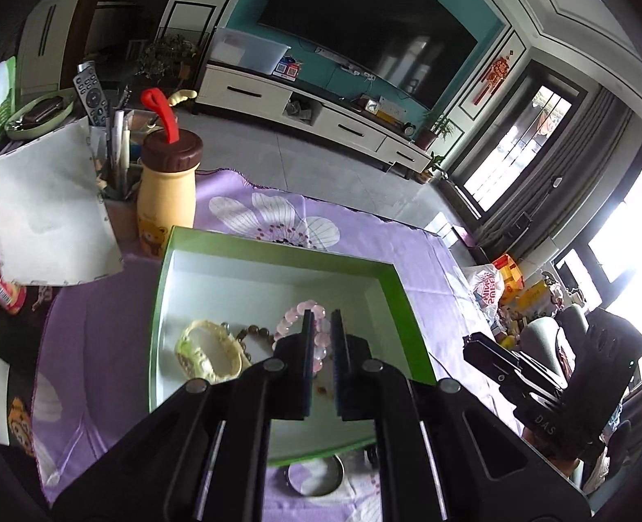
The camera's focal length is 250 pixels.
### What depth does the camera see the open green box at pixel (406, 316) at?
11.5 inches

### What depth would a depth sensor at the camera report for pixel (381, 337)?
12.8 inches

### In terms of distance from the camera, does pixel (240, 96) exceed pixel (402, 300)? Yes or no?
yes

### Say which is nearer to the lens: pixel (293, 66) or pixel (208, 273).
pixel (208, 273)

